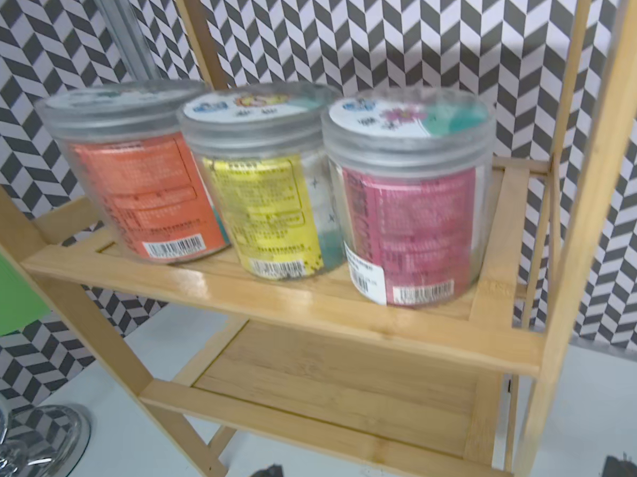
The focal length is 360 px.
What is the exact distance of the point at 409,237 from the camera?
163 millimetres

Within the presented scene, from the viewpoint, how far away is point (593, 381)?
422 mm

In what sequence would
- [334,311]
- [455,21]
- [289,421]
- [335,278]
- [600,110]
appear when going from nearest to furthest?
[600,110] → [334,311] → [335,278] → [289,421] → [455,21]

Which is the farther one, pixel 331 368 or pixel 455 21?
pixel 455 21

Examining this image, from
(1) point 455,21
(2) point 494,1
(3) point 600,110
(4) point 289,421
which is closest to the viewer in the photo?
(3) point 600,110

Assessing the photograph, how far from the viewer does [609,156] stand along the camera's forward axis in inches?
3.46

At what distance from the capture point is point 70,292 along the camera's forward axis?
1.086ft

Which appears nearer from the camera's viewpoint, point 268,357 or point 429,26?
point 268,357

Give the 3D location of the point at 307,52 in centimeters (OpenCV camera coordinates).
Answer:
(-0.7, -23.6, 54.2)

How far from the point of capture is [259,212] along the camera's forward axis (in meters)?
0.202

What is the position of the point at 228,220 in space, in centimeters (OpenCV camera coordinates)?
(-4.5, -0.8, 21.7)

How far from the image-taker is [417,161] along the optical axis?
0.476ft

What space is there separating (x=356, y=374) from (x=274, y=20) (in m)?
0.457

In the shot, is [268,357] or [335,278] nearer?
[335,278]

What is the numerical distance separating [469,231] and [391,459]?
18.3 centimetres

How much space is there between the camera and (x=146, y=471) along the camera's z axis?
48.5cm

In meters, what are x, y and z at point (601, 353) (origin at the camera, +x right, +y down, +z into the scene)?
(0.430, 0.165, 0.449)

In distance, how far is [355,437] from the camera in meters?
0.274

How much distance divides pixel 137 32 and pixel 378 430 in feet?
2.182

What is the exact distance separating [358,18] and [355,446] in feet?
1.502

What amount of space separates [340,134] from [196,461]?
40.5cm

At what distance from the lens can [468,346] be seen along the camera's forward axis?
0.153 metres

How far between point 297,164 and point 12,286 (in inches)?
18.10
